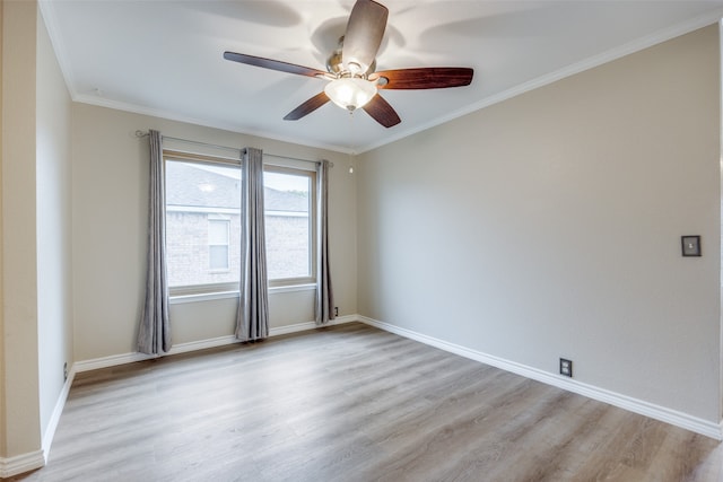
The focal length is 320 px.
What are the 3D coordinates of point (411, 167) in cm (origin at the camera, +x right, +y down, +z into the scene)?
(63, -92, 405)

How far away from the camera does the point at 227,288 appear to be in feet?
12.9

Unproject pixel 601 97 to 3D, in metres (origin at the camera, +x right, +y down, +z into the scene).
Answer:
(1.83, -1.09, 2.47)

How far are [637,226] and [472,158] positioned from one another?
1.53 m

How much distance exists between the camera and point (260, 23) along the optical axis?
6.84 ft

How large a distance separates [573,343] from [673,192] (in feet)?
4.29

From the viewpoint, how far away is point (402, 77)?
6.84 ft

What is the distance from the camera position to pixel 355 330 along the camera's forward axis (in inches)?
176

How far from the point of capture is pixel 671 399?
2.18 m

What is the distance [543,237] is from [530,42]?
152cm

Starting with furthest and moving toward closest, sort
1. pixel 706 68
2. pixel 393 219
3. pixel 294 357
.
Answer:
pixel 393 219
pixel 294 357
pixel 706 68

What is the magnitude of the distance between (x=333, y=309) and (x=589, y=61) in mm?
3865

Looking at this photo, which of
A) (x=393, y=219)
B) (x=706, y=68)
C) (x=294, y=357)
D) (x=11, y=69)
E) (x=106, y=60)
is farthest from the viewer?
(x=393, y=219)

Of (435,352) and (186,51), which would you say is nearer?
(186,51)

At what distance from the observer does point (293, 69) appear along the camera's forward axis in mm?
2037

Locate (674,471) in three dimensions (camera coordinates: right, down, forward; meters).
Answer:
(1.70, 1.25, 1.75)

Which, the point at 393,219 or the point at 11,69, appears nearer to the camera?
the point at 11,69

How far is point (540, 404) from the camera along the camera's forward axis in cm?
246

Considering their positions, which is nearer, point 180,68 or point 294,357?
point 180,68

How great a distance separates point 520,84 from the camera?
2.88m

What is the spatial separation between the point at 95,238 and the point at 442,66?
3.55 m

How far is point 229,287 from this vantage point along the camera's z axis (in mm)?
3932

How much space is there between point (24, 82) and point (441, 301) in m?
3.68
